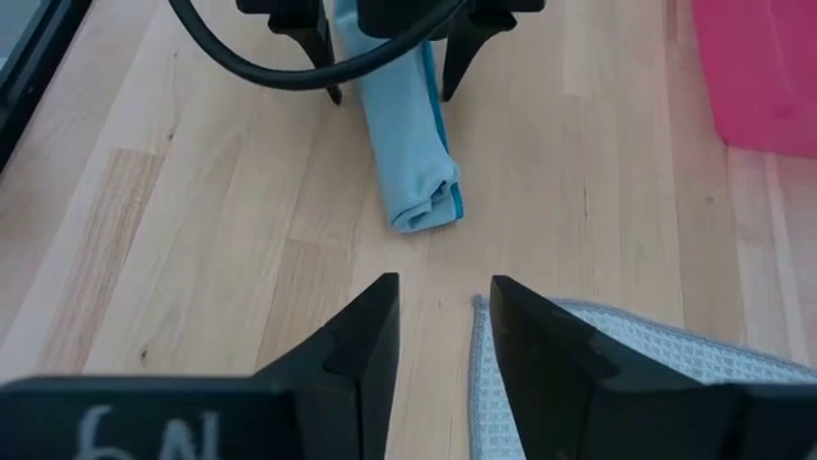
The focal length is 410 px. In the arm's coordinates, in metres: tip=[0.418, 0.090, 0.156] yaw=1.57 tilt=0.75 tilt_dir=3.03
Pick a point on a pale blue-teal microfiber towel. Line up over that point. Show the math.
Pale blue-teal microfiber towel: pixel (411, 141)
Going straight down, the gripper lands at: (397, 356)
Gap right in the picture ≈ 0.004 m
Gap up in the picture ≈ 0.134 m
Picture right, in the arm's axes = (cos(yaw), sin(yaw)) = (cos(1.57), sin(1.57)) = (0.001, 1.000)
Picture up, in the arm's axes = (-sin(yaw), cos(yaw)) = (-1.000, 0.001)
Move = gap right · picture right + gap up · picture up = 0.004 · (0.001, 1.000) + 0.134 · (-1.000, 0.001) = (-0.134, 0.004) m
Goal = tip + move = (0.418, 0.090) + (-0.134, 0.004) = (0.284, 0.094) m
Distance to move = √((-0.134)² + 0.004²) = 0.134 m
Lined up to begin with (within 0.02 m)? 0.134 ≥ 0.02, so no
